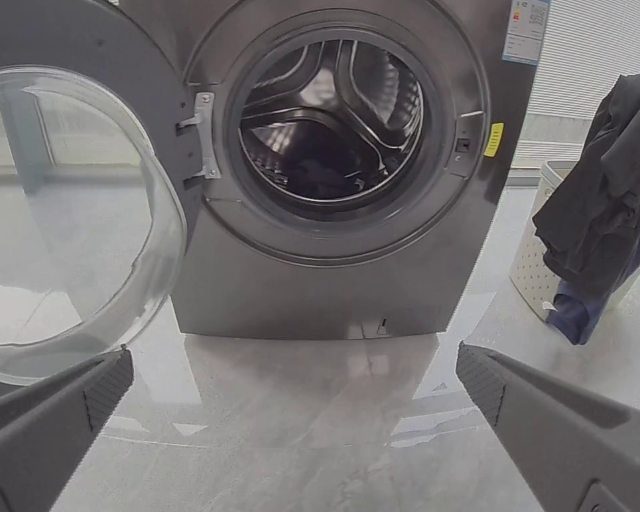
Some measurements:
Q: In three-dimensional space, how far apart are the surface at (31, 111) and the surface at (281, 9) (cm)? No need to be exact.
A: Approx. 31 cm.
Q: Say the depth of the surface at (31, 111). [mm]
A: Approx. 215 mm.
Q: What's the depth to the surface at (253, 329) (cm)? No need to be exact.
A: Approx. 72 cm.
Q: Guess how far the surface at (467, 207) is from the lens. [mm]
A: Approx. 563 mm.
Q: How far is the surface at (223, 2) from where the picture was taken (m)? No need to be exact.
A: Approx. 0.33 m.
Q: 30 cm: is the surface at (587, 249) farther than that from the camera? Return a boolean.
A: True
